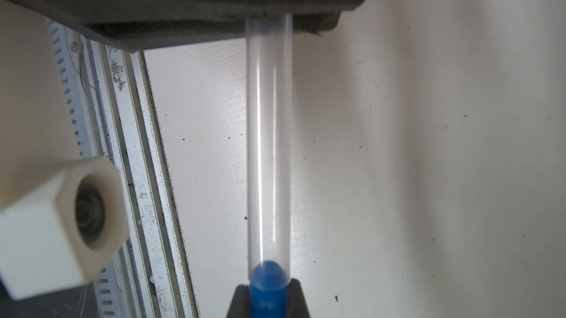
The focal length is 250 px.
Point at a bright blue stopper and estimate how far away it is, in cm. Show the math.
Pixel: (270, 306)
Opposite edges: (250, 300), (285, 301)
Size in the image = √((285 - 250)² + (301 - 300)²) = 35 px
Physical size ≈ 1.2 cm
Distance = focal length × physical size / size in the image = 250 × 1.2 / 35 = 8.6 cm
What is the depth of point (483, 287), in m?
0.157
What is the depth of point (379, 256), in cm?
17.8
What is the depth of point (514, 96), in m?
0.146
